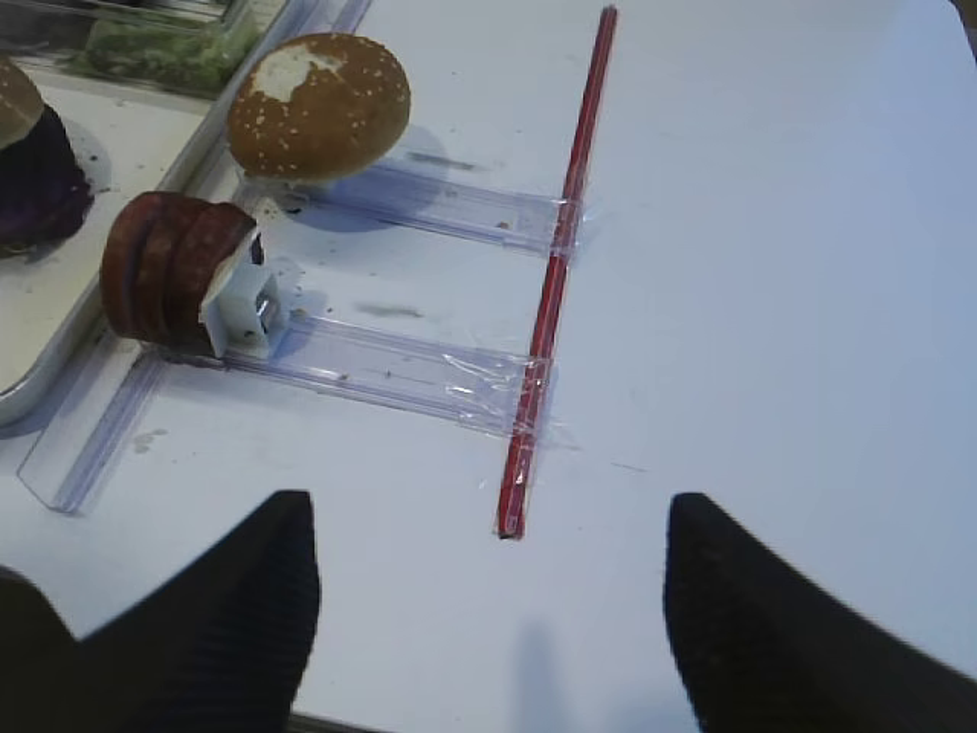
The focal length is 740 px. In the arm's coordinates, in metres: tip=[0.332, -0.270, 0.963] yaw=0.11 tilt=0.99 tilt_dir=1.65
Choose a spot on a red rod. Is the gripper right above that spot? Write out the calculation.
Red rod: pixel (556, 260)
Where the gripper would land: (458, 722)
Error right in the picture ~ 0.045 m
Error up in the picture ~ 0.215 m
Picture right, in the arm's axes = (cos(yaw), sin(yaw)) = (cos(0.11), sin(0.11)) = (0.994, 0.110)
Picture up, in the arm's axes = (-sin(yaw), cos(yaw)) = (-0.110, 0.994)
Move = error right * picture right + error up * picture up = 0.045 * (0.994, 0.110) + 0.215 * (-0.110, 0.994) = (0.021, 0.219) m
Target = tip + move = (0.332, -0.270) + (0.021, 0.219) = (0.353, -0.051) m
Length of the move = sqrt(0.021**2 + 0.219**2) = 0.220 m
Lined up (within 0.02 m)? 0.220 >= 0.02, so no
